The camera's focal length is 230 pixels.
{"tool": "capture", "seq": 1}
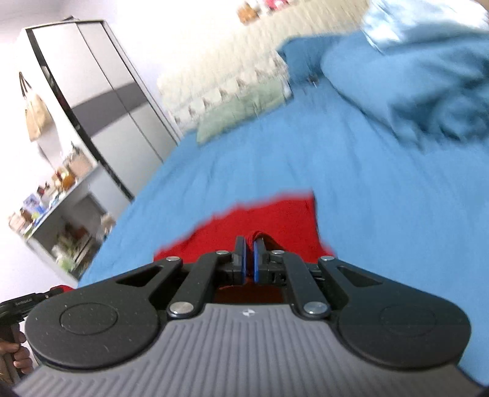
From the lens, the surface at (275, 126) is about 92.5 cm away.
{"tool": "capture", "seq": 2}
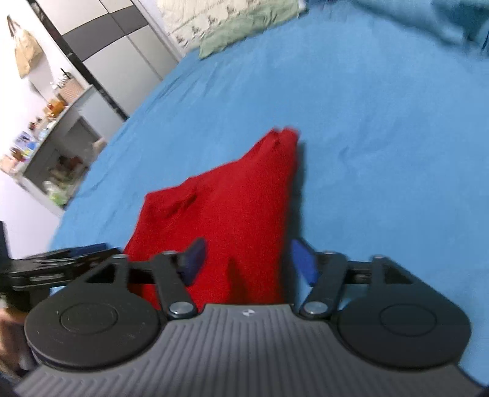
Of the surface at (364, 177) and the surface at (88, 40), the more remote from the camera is the surface at (88, 40).
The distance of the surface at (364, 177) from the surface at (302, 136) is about 10.6 cm.
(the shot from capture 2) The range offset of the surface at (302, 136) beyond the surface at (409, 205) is 12.0 cm.
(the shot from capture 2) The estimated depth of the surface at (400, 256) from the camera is 13.2 cm.
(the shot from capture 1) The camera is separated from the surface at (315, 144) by 63.7 cm.
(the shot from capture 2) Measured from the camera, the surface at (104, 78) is 101.6 cm away.
